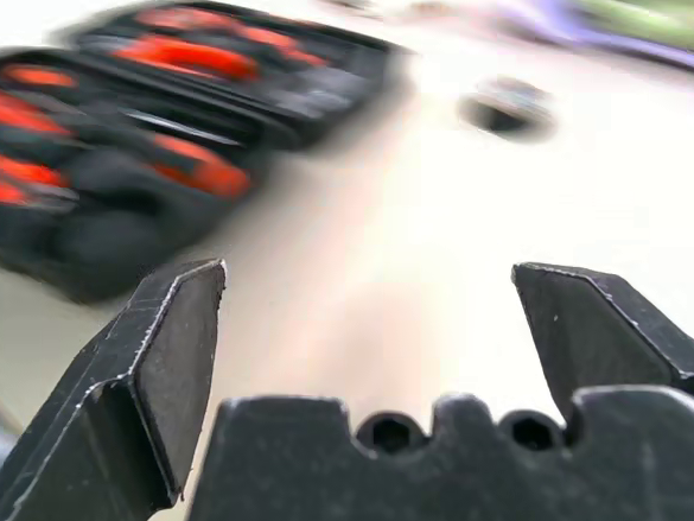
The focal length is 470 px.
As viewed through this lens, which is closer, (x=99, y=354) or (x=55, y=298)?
(x=99, y=354)

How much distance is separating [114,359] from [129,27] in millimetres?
395

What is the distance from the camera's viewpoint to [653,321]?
6.7 cm

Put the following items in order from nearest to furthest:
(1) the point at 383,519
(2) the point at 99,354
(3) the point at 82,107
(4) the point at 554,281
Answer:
(1) the point at 383,519 → (2) the point at 99,354 → (4) the point at 554,281 → (3) the point at 82,107

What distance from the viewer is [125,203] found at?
0.709 feet

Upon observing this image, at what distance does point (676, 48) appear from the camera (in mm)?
380

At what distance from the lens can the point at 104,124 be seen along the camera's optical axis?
0.263m

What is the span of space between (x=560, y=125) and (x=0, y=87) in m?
0.368

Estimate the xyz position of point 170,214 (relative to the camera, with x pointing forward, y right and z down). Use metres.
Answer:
(0.209, -0.080, -0.021)

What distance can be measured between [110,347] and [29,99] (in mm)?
298

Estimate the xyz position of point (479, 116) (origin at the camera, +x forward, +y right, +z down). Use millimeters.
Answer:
(314, 89, -97)

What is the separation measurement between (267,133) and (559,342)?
0.205m

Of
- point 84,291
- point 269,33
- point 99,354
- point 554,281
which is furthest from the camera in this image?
point 269,33

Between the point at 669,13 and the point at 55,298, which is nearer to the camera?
the point at 55,298

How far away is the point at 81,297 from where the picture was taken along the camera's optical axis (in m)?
0.179

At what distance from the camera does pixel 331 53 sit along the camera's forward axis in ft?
1.123

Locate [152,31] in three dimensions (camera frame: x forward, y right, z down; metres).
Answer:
(0.364, -0.154, -0.182)

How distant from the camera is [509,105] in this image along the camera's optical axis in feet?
1.046

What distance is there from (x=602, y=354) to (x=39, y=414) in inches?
3.12

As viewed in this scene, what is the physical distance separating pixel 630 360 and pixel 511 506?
38mm

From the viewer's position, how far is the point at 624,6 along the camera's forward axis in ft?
1.346

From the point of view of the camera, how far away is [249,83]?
304 mm
